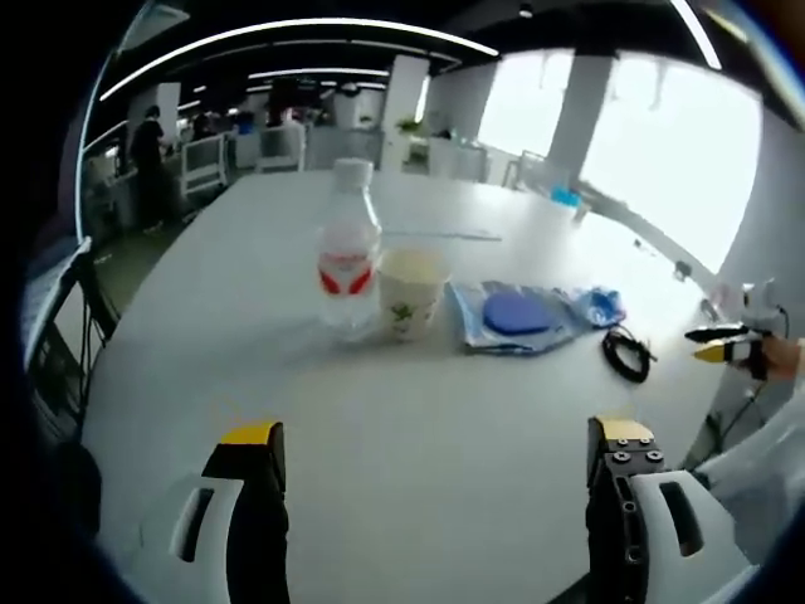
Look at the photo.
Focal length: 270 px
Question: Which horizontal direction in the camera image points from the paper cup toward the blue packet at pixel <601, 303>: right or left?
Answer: right

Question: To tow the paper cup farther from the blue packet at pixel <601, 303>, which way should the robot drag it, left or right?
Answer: left

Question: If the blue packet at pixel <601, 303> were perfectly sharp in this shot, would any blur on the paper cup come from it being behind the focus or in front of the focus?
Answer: in front of the focus

